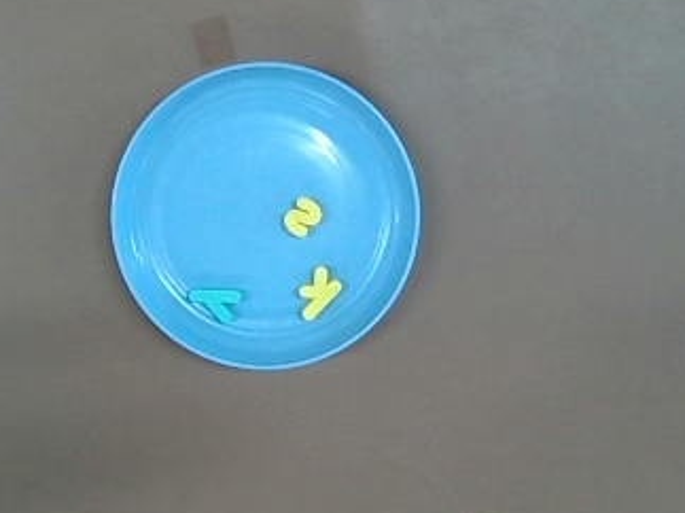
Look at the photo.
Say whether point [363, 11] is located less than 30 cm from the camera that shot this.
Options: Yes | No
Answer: No
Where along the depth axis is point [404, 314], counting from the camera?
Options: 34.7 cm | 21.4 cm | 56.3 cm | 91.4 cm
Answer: 56.3 cm
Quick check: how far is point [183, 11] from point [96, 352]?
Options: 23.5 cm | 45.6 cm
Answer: 23.5 cm
